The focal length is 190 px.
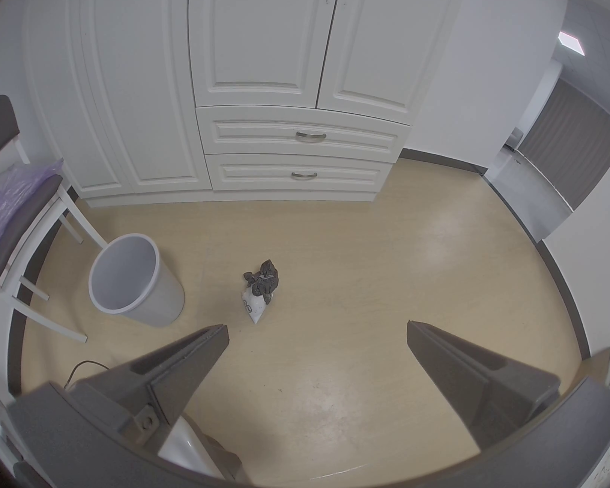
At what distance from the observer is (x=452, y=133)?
120.1 cm

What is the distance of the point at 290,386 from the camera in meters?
0.50

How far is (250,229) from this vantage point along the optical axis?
2.641 ft

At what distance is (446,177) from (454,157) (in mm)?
287

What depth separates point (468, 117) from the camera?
3.487ft

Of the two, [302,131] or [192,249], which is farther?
[192,249]

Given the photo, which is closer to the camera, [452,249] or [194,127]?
[194,127]

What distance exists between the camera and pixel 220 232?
776 millimetres

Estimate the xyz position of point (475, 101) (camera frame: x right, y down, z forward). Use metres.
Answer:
(1.316, -1.081, 0.937)

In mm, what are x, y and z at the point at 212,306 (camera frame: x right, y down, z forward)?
(-312, 211, 607)

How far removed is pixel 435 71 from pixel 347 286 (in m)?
0.86

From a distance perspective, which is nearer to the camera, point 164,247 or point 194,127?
point 194,127

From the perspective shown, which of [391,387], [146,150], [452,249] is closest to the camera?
[391,387]

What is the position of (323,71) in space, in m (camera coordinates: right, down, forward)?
(0.051, -0.525, 0.461)

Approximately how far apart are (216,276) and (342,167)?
26.24 inches

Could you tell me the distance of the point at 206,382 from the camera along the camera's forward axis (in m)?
0.47

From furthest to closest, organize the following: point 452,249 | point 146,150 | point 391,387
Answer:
point 452,249
point 146,150
point 391,387

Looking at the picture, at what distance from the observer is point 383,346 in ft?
1.95

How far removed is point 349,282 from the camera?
0.72 metres

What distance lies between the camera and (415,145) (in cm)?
130.9

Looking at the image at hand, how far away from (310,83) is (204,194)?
642mm

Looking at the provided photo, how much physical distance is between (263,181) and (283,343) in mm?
630

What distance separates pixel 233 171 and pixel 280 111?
307mm
